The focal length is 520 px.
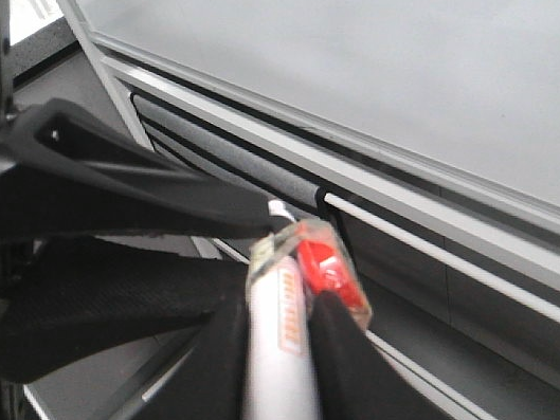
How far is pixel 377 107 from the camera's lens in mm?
371

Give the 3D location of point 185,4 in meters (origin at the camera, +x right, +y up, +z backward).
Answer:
(-0.089, 0.194, -0.487)

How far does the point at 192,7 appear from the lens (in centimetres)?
48.2

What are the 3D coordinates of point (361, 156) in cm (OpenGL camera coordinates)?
(6.8, 4.5, -43.1)

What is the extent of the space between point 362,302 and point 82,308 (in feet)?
0.260

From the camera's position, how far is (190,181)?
0.469ft

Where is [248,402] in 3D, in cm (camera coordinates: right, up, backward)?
(-0.5, -3.1, -8.5)

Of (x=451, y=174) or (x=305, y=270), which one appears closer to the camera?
(x=305, y=270)

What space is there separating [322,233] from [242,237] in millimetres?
22

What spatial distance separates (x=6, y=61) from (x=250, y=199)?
75 millimetres

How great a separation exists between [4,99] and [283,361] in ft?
0.329

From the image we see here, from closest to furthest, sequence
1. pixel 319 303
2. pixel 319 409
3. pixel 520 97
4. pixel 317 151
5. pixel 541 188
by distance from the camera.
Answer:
pixel 319 409
pixel 319 303
pixel 520 97
pixel 541 188
pixel 317 151

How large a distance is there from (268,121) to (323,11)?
188mm

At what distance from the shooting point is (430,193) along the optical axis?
0.394 meters

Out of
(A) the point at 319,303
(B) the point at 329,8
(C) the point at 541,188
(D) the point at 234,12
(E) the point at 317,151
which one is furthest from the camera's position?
(E) the point at 317,151

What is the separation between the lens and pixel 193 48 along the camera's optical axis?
535 millimetres

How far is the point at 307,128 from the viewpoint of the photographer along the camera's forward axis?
0.455 m

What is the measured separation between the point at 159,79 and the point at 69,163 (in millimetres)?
579

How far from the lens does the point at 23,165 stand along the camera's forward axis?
0.400 ft

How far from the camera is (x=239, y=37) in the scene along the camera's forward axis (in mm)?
452

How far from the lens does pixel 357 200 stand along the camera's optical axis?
1.633 feet

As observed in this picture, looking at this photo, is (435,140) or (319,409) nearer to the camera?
(319,409)
